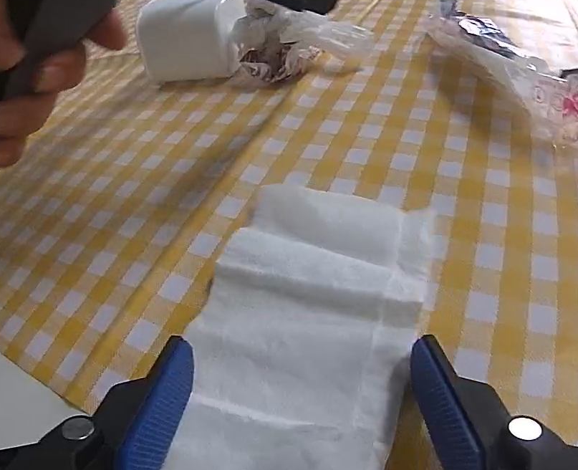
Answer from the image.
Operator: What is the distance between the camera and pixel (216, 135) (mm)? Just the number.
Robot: 233
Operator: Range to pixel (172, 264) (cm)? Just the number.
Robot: 17
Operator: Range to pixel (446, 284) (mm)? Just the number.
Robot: 142
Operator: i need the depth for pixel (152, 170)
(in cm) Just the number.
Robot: 22
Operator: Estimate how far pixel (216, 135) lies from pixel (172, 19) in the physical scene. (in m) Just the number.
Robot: 0.09
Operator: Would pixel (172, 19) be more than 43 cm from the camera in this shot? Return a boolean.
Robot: False
